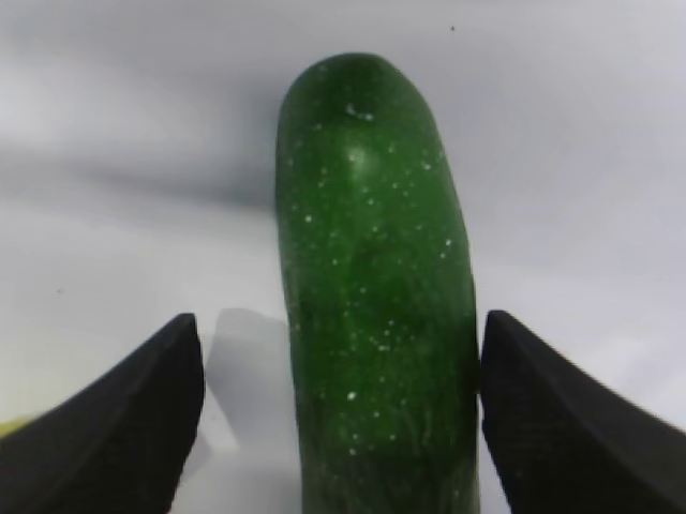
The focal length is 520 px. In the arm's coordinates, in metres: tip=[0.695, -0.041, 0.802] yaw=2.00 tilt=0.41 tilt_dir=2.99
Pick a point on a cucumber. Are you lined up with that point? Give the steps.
Cucumber: at (370, 246)
Where the gripper would land: (340, 347)
Offset right in the picture ≈ 0.000 m
Offset up in the picture ≈ 0.025 m
Picture right, in the arm's axes = (cos(yaw), sin(yaw)) = (cos(2.00), sin(2.00)) = (-0.416, 0.909)
Picture up, in the arm's axes = (-sin(yaw), cos(yaw)) = (-0.909, -0.416)
Move = offset right * picture right + offset up * picture up = 0.000 * (-0.416, 0.909) + 0.025 * (-0.909, -0.416) = (-0.023, -0.010) m
New position = tip + move = (0.695, -0.041) + (-0.023, -0.010) = (0.672, -0.051) m
Length of the move = sqrt((-0.023)^2 + (-0.010)^2) = 0.025 m
Lined up (within 0.02 m)? 0.025 >= 0.02, so no
